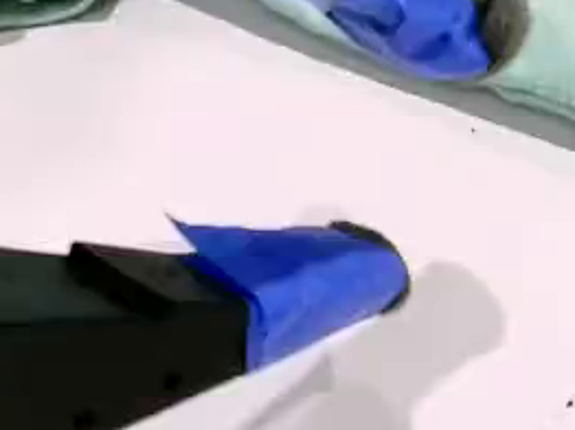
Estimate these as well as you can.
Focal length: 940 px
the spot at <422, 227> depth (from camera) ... 17.9 cm
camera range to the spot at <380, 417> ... 15.4 cm
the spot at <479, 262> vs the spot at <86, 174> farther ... the spot at <86, 174>
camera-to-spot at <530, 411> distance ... 14.4 cm
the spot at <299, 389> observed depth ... 16.4 cm
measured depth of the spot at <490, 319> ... 15.9 cm
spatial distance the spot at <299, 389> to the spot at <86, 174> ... 8.5 cm
